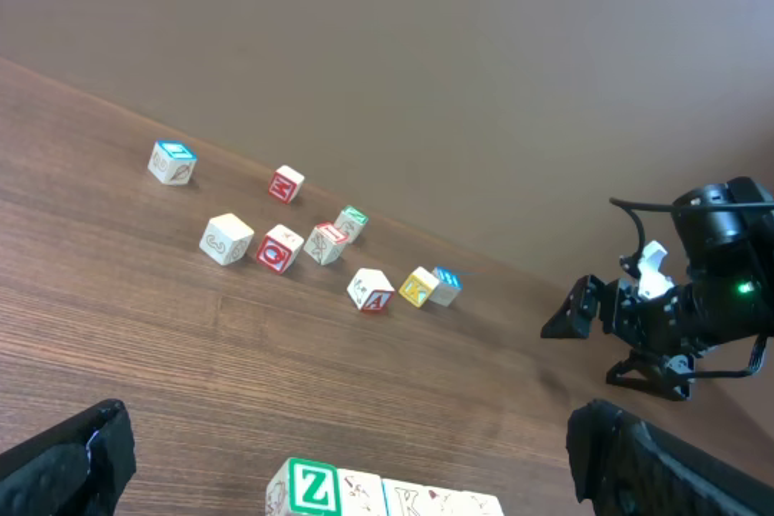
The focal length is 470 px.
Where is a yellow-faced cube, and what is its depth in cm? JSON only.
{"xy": [422, 281], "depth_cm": 50.9}
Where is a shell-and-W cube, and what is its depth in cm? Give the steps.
Pixel: (174, 159)
Edges: (151, 156), (193, 170)
Span in pixels = sqrt((193 - 151)^2 + (170 - 156)^2) = 44 px
Actual span ≈ 4.2 cm
Depth = focal length * actual span / span in pixels = 470 * 4.2 / 44 = 44.9 cm
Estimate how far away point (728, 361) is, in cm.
89.0
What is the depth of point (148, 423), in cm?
25.6
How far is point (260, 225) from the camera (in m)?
0.49
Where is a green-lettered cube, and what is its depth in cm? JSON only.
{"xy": [304, 493], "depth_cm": 23.7}
